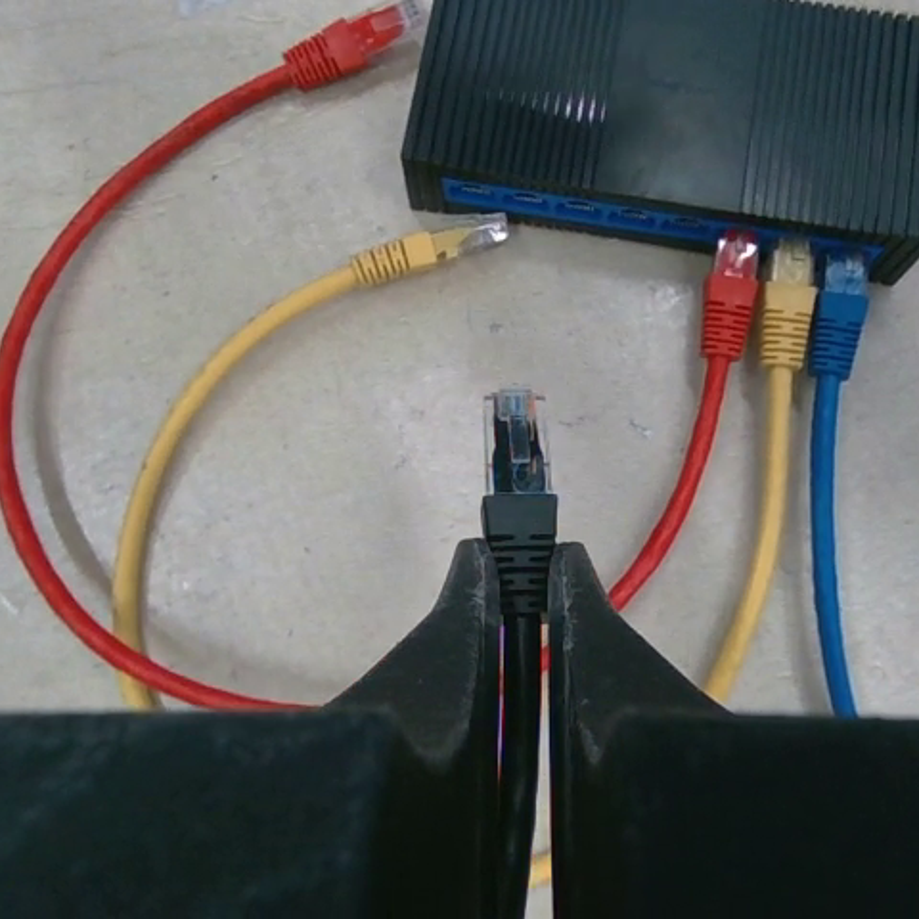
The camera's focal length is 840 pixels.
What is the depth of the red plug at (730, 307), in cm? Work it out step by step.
Actual span ≈ 3.4 cm
Endpoints: (728, 358), (735, 230)
Span in the image = √((735 − 728)² + (358 − 230)²) = 128 px
Distance = focal length × actual span ÷ span in the image = 840 × 3.4 ÷ 128 = 22.3 cm
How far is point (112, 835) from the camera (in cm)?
3.1
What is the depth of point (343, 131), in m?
0.244
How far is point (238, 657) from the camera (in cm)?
21.9
